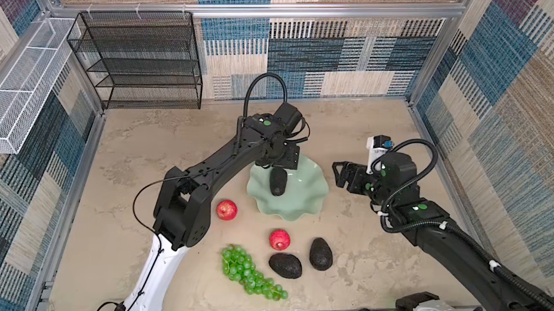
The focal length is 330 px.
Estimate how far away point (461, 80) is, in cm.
100.1
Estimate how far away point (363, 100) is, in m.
1.260
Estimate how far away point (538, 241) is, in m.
0.751
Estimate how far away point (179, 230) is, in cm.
57.5
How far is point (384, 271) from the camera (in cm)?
84.7
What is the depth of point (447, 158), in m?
1.087
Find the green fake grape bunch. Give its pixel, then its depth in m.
(238, 266), 0.812 m
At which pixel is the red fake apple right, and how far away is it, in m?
(280, 240), 0.847 m
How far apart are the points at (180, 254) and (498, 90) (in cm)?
88.6
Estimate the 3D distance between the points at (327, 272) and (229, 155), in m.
0.458
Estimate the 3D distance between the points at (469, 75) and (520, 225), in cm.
42.9
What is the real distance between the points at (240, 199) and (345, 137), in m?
0.428
